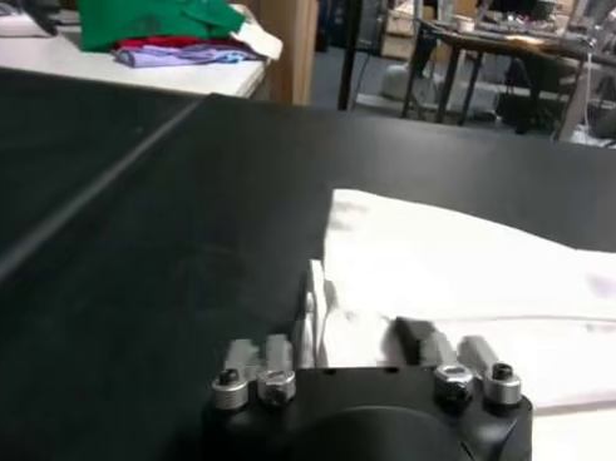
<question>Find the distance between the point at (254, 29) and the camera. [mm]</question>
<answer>836 mm.</answer>
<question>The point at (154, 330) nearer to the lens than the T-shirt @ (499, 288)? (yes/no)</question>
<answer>Yes.</answer>
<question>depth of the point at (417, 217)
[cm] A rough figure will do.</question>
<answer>31 cm.</answer>
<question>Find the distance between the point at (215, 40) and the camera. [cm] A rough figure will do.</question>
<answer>79 cm.</answer>
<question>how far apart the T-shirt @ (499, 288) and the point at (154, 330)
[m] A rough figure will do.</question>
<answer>0.21 m.</answer>
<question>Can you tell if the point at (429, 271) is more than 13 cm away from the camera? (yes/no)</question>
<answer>Yes.</answer>
